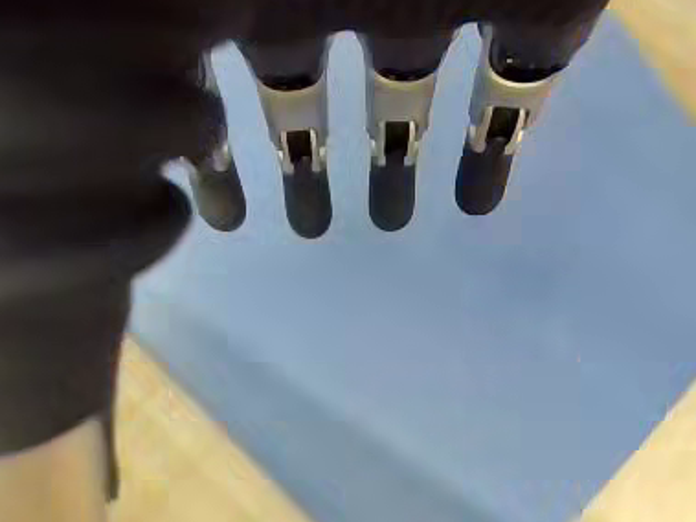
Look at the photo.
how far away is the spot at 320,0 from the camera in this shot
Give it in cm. about 8 cm
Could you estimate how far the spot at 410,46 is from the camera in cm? about 12 cm
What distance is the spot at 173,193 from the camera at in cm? about 6 cm
